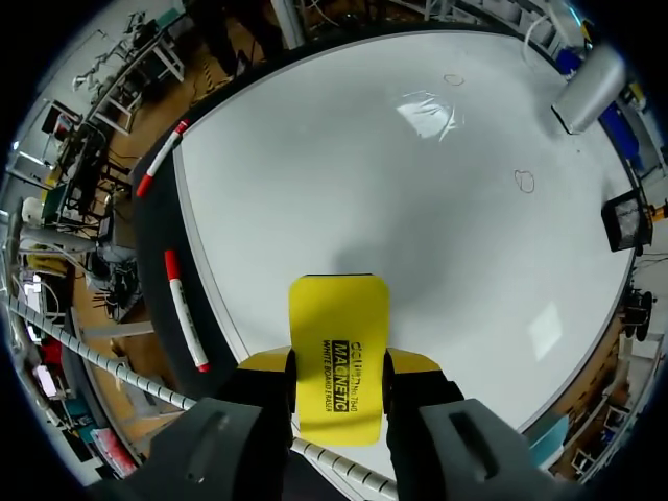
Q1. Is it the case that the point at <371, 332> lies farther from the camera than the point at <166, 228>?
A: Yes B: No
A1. B

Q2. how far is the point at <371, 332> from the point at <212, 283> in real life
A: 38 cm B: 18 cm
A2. B

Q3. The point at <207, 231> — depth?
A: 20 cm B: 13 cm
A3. A

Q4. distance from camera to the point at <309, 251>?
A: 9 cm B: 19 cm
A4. B

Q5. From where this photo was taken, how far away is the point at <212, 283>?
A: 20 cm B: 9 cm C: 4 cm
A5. A

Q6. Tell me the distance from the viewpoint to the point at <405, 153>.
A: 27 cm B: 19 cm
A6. B

